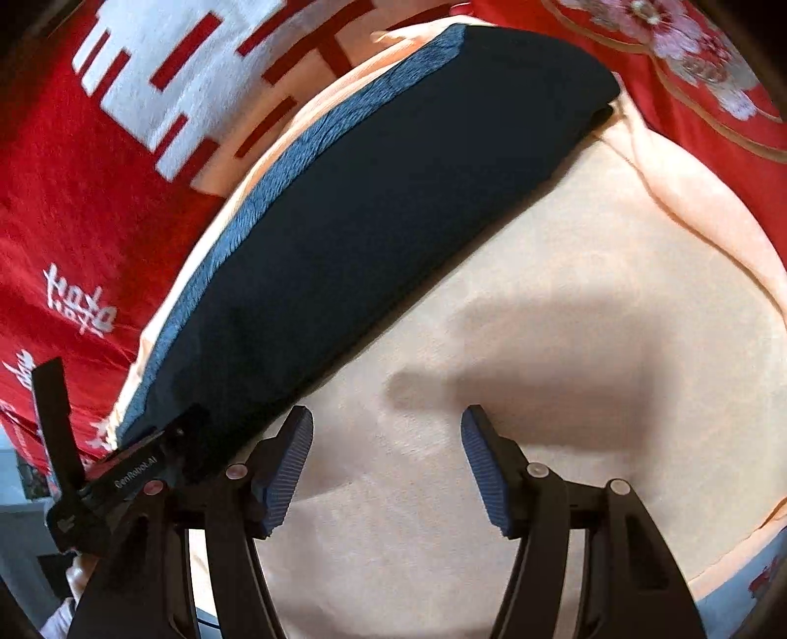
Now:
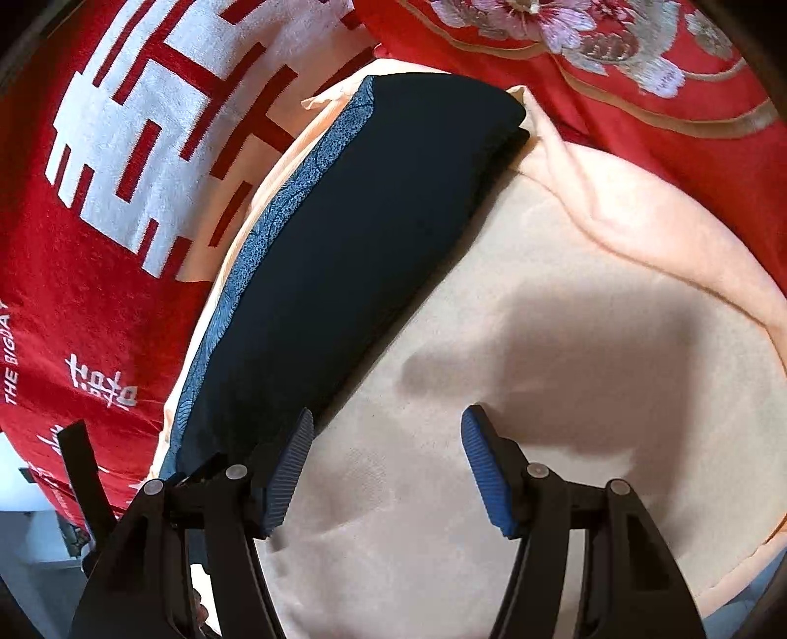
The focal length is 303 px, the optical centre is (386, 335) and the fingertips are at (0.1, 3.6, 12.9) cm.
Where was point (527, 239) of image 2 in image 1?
[599, 199]
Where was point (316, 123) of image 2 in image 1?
[385, 55]
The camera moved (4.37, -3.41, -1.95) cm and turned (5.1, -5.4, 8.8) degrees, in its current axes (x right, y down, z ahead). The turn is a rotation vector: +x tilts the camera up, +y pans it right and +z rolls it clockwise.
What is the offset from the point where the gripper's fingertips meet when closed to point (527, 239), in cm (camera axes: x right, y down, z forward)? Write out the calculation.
Match in image 1: (599, 199)
Lens distortion: too large to triangulate
Depth: about 12.4 cm
Right of the camera: about 6.5 cm
Down from the camera: about -4.4 cm
From the fingertips = (right, down, depth) - fingertips = (6.5, -4.4, 12.4) - (0.1, 3.6, 12.9) = (6.4, -8.0, -0.5) cm
Between the fingers? no
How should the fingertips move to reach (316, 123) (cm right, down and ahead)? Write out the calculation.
Match in image 1: (385, 55)
Lens distortion: large, but it mostly cancels out here
Corrected for the turn = (385, 55) rotated by (-5.1, 5.4, -8.8) degrees = (375, 103)
Parallax in x = 375 - 316 = 59 px
Pixels from centre = 375 - 386 = -11 px
Depth = (focal length * move right - pixels from centre * move ahead) / parallax = (303 * 4.37 - (-11) * (-1.95)) / 59 = (1324.11 - 21.45) / 59 = 1302.66 / 59 = 22.1 cm
Right of the camera: about -6.4 cm
Down from the camera: about -19.3 cm
From the fingertips = (right, down, depth) - fingertips = (-6.4, -19.3, 22.1) - (0.1, 3.6, 12.9) = (-6.5, -22.9, 9.2) cm
Between the fingers? no
